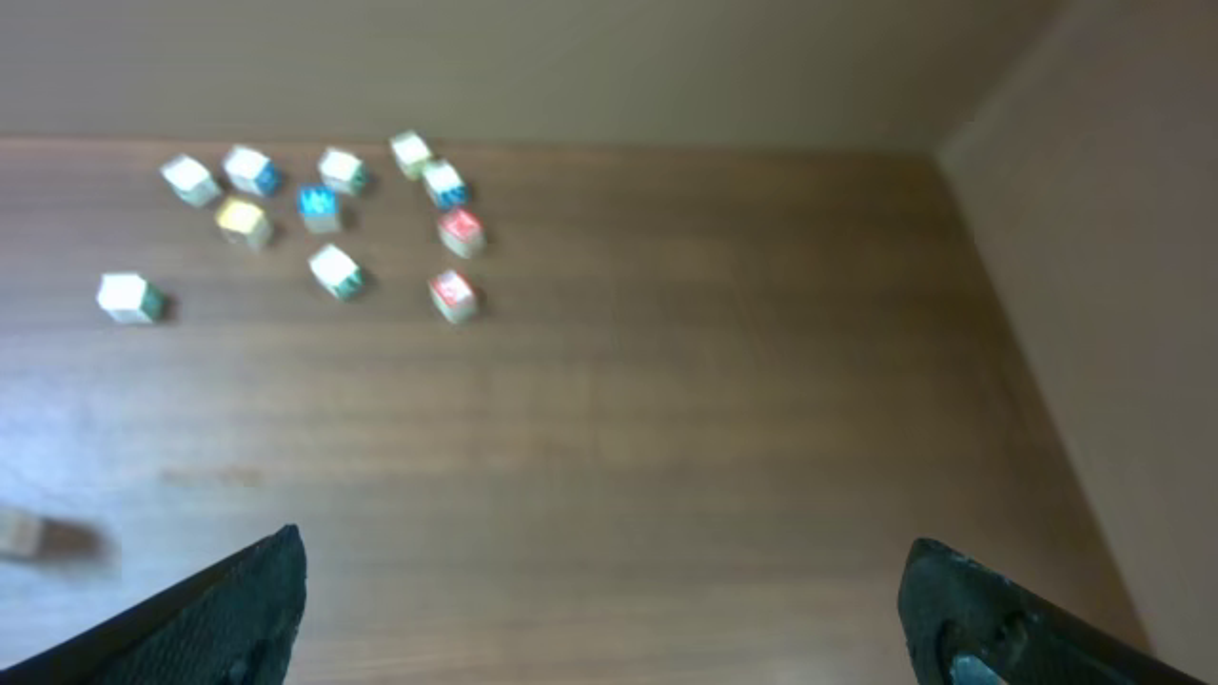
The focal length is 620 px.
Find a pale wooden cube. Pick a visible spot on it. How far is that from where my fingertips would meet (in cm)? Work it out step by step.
Where the fingertips would meet: at (601, 567), depth ≈ 9.5 cm
Pale wooden cube: at (187, 177), depth ≈ 61.4 cm
Forward = object depth - fingertip depth = 61.4 - 9.5 = 51.9 cm
Right of the fingertips ≈ -41.7 cm
Down from the fingertips ≈ -19.8 cm
Distance = sqrt(forward^2 + right^2 + down^2) = sqrt(51.9^2 + (-41.7)^2 + (-19.8)^2) = 69.5 cm
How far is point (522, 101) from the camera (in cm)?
67.6
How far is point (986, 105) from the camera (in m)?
0.734
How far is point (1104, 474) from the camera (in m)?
0.603
